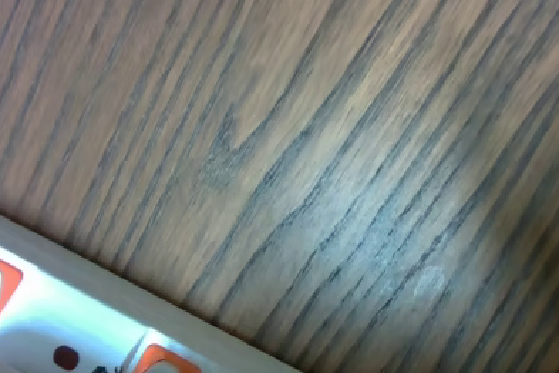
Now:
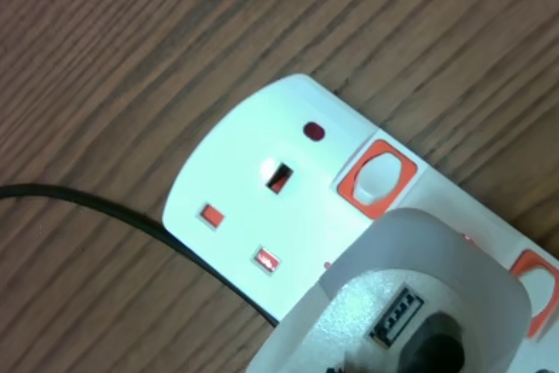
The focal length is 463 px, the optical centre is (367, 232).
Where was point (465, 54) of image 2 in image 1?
[75, 150]
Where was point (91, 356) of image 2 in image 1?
out of view
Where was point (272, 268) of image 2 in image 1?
out of view
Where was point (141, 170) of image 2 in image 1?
out of view
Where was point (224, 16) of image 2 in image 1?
out of view
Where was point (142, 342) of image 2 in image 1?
out of view
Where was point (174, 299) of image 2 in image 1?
out of view
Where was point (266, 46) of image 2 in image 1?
out of view
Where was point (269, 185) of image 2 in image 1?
out of view
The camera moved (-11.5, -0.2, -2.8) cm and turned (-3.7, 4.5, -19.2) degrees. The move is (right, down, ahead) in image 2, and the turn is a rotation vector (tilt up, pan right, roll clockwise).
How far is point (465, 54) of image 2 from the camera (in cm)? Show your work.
Match in image 1: (75, 150)
Lens distortion: small
Corrected for the turn = (75, 150) rotated by (3.7, -4.5, 19.2) degrees = (68, 9)
Shift in x = 68 − 465 = -397 px
Pixels from centre = 68 − 367 = -299 px
Depth = (focal length × move right − pixels from centre × move ahead) ÷ shift = (463 × (-11.5) − (-299) × (-2.8)) ÷ (-397) = (-5324.5 − 837.2) ÷ (-397) = -6161.7 ÷ (-397) = 15.5 cm
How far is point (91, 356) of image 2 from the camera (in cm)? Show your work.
Match in image 1: out of view, so can't triangulate
Estimated depth ≈ 17.8 cm
